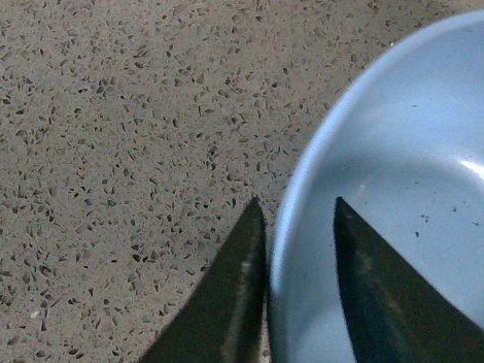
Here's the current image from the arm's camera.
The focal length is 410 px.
(1) Left or right: where is the blue bowl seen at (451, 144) relative to the jaws?
Solution: right
